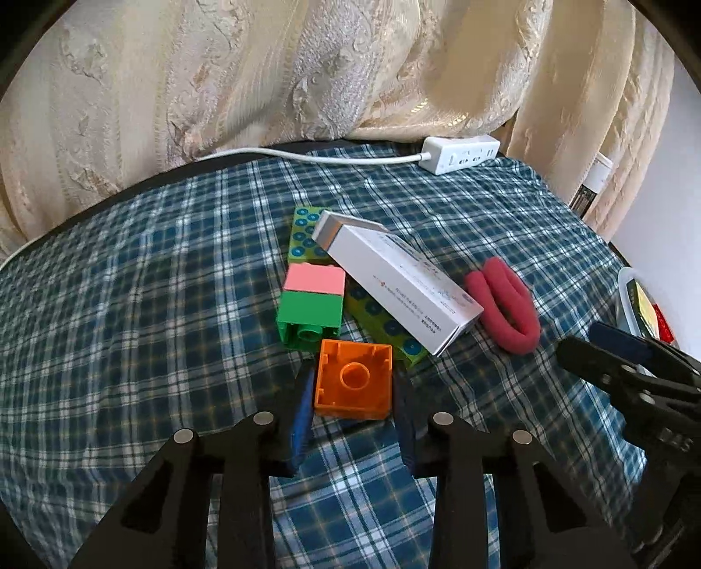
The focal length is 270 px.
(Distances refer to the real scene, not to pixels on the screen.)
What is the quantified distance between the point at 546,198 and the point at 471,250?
0.272 meters

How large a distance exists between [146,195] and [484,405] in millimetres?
393

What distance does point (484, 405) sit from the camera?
0.136 m

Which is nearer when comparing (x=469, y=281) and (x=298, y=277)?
(x=298, y=277)

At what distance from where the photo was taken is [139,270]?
0.173 m

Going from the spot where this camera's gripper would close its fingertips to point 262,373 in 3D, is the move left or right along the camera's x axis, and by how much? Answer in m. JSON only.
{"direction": "left", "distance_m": 0.049}

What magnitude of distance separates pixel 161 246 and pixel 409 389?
0.740 feet

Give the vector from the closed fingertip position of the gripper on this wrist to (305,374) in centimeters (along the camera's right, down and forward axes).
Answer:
(-1.8, -0.4, -2.7)

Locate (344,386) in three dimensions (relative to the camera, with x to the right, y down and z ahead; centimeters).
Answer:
(-0.3, 3.7, 10.8)

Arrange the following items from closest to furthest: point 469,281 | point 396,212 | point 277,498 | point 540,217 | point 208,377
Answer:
point 277,498, point 208,377, point 469,281, point 396,212, point 540,217

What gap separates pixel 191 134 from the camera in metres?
0.250

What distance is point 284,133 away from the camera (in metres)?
0.297

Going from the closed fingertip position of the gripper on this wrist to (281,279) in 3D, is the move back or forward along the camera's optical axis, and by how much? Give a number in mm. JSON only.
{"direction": "forward", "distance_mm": 51}

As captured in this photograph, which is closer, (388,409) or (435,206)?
(388,409)

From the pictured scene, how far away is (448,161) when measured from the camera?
299 mm

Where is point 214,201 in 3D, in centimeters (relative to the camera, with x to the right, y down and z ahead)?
(-13.8, -9.6, 23.5)

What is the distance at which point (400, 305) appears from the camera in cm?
12.8

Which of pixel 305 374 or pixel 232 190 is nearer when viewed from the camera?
pixel 305 374

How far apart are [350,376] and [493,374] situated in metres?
0.098

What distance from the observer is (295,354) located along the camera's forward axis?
148 millimetres

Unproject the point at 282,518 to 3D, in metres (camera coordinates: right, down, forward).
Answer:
(-0.032, 0.105, 0.092)

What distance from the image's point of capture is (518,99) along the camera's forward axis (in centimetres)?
23.8

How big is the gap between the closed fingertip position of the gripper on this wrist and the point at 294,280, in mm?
54

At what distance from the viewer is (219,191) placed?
0.246 meters

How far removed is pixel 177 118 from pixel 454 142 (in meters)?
0.349

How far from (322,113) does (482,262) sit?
24.4cm

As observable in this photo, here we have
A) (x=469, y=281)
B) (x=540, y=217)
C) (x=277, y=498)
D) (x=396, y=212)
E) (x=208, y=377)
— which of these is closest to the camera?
(x=277, y=498)
